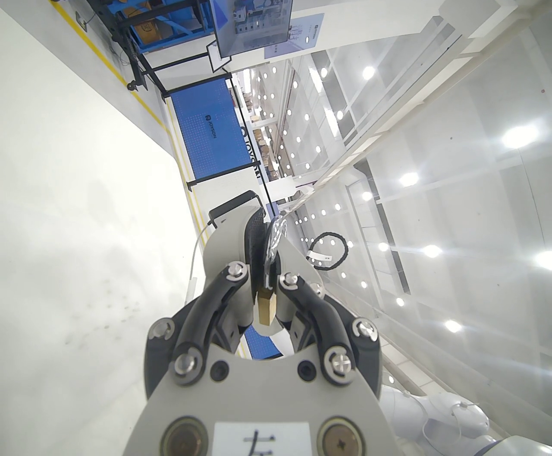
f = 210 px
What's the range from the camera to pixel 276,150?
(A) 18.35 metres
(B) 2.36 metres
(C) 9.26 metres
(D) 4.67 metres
C
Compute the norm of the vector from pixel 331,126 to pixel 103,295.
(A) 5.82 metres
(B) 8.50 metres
B
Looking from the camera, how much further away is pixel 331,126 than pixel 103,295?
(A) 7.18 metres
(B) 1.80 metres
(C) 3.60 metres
A
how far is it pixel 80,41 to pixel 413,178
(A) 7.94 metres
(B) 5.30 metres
A
